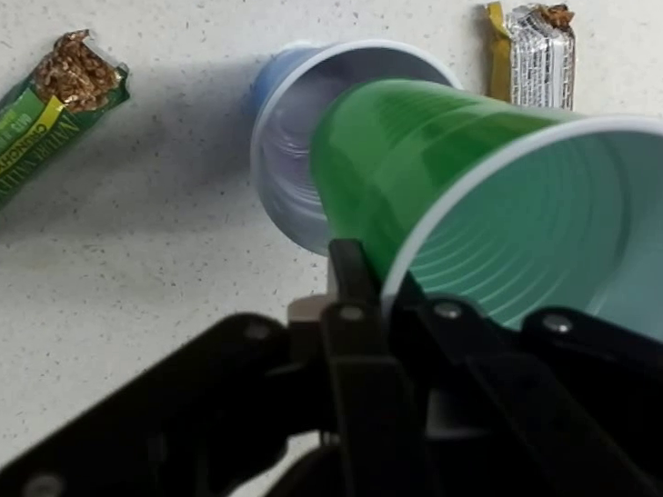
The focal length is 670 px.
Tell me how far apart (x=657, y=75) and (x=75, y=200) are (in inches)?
13.96

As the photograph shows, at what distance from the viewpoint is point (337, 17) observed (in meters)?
0.367

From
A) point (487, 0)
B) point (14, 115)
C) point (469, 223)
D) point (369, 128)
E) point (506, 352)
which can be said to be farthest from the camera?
point (487, 0)

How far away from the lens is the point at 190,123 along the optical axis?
0.370 meters

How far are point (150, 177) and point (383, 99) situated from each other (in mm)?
204

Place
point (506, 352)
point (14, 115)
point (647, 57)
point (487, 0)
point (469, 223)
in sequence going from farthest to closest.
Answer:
point (647, 57), point (487, 0), point (14, 115), point (469, 223), point (506, 352)

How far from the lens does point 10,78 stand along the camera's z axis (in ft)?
1.102

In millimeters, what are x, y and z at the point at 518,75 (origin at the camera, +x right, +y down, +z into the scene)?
(101, -95, 380)

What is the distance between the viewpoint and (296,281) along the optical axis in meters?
0.428

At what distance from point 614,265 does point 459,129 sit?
7.1 cm

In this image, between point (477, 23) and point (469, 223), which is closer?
point (469, 223)

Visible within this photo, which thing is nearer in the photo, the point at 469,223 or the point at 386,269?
the point at 386,269

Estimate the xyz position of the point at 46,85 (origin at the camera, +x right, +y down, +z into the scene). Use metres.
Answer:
(-0.144, -0.083, 0.320)

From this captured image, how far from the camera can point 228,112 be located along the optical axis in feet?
1.224

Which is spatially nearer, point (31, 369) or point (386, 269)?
point (386, 269)

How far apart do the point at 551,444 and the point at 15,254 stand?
1.165 feet

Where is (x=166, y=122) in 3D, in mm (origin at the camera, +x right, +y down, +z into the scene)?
(-93, -72, 366)

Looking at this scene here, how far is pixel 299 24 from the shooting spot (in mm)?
363

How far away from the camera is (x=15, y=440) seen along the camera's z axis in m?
0.427

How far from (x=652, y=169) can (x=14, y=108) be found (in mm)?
283

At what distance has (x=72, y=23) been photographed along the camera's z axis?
1.093ft

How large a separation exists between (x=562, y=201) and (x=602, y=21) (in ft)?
0.792

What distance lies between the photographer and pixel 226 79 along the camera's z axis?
0.365 m
